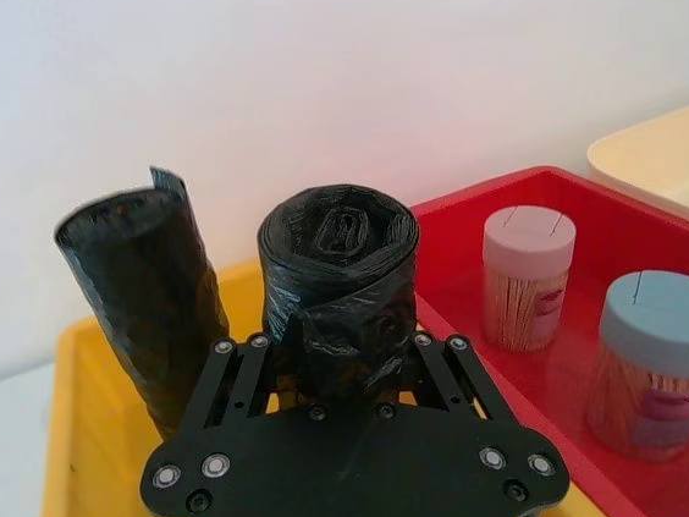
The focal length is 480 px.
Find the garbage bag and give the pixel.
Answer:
(339, 238)

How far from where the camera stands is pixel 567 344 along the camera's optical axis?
12.18 inches

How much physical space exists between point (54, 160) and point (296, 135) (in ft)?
0.538

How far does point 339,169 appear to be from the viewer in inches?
15.23

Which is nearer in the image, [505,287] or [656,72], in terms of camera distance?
[505,287]

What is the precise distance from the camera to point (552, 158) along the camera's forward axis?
1.540 ft

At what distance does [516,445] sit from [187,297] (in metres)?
0.126

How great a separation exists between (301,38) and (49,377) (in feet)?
1.002

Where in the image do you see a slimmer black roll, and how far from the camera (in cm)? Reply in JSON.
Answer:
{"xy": [138, 286], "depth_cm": 16.7}

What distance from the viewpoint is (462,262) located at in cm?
37.5

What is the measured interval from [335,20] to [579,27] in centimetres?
22.5

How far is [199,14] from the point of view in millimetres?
300

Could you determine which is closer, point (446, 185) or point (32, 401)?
point (32, 401)

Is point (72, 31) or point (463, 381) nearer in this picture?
point (463, 381)

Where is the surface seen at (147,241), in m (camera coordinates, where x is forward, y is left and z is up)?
(0.164, 0.068, 0.006)

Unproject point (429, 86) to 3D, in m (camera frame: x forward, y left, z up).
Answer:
(0.384, -0.067, 0.137)

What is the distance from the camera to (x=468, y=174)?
0.438 m

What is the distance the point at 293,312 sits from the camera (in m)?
0.127

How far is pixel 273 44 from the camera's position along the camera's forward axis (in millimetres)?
325
